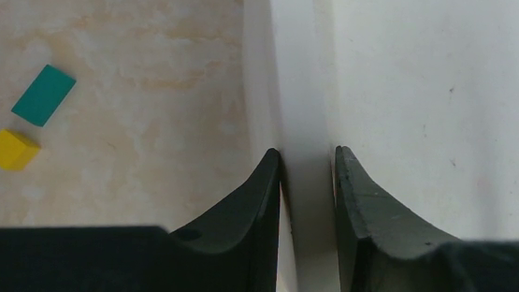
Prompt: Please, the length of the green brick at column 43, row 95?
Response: 5 cm.

